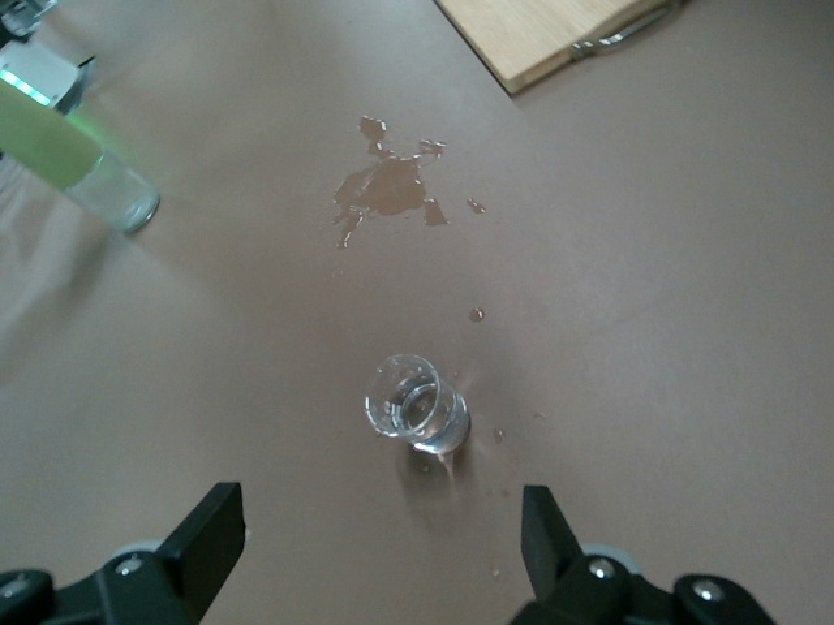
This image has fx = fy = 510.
### Compared to 8 cm, is the cup seen at (412, 404) wider?
1. Yes
2. No
2

### Compare the depth of the liquid spill seen at (388, 188) and the cup seen at (412, 404). Which is farther?
1. the cup
2. the liquid spill
2

